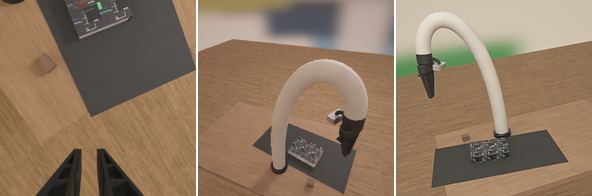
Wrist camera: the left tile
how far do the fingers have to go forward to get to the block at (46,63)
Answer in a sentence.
The approach-axis offset between the TCP and the block at (46,63) is 23.9 centimetres.
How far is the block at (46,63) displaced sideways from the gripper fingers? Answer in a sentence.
The left/right gap between the gripper fingers and the block at (46,63) measures 9.0 centimetres to the left.
